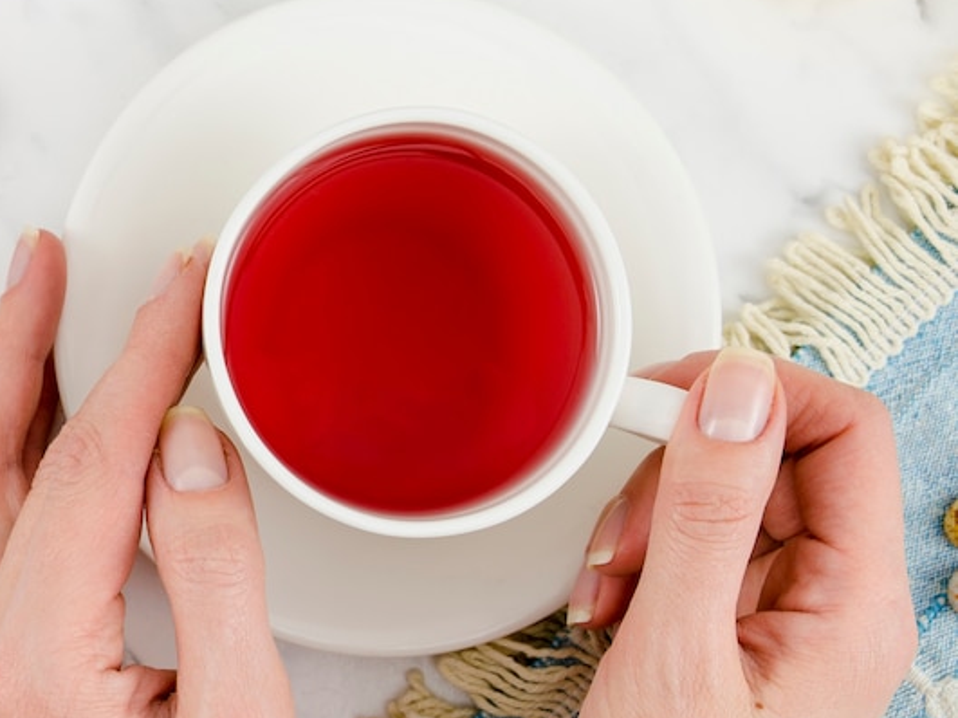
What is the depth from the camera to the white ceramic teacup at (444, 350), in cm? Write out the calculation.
Edge pixels: (222, 411), (615, 238)
Physical size across the line of sight ≈ 10.3 cm
Size in pixels = √((615 - 222)² + (411 - 238)²) = 429 px
Focal length ≈ 2300 px
Distance = focal length · physical size / size in pixels = 2300 · 10.3 / 429 = 55.2 cm
